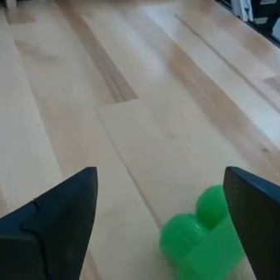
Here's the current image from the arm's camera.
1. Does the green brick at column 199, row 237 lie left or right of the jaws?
The green brick at column 199, row 237? right.
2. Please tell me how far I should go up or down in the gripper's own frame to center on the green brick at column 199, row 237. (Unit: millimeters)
48 millimeters down relative to the gripper axis.
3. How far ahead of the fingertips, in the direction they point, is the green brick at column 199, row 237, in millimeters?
Something like 21 millimeters.
